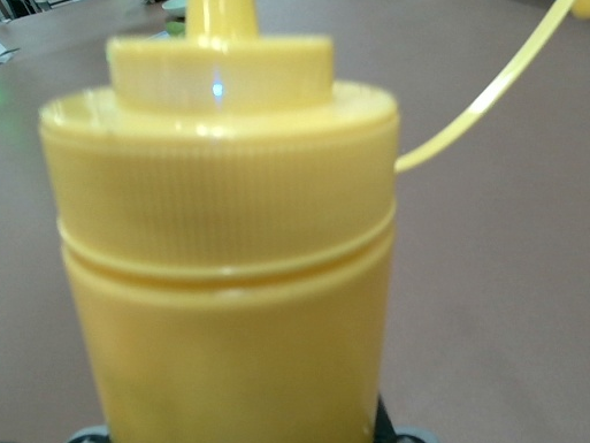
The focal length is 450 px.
Prompt: Who's closer to the camera, point <106, 18> or point <484, 39>? Format: JSON
Response: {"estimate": "point <484, 39>"}

Prompt: Which object has the greater depth, point <466, 203> or point <79, 178>? Format: JSON
Response: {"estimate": "point <466, 203>"}

Prompt: How far away does point <18, 407> sit from the point where this was shot (inches)? Format: JSON
Response: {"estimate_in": 9.6}

Prompt: What's the camera depth reading for point <188, 9> (inches)? Format: JSON
Response: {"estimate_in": 2.9}

Prompt: Depth estimate for point <208, 9>, please. Give it in inches. Format: JSON
Response: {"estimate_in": 2.8}

Prompt: Give an estimate of the distance between point <106, 18> and point <79, 178>. Give it in inches. Format: JSON
Response: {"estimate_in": 52.2}

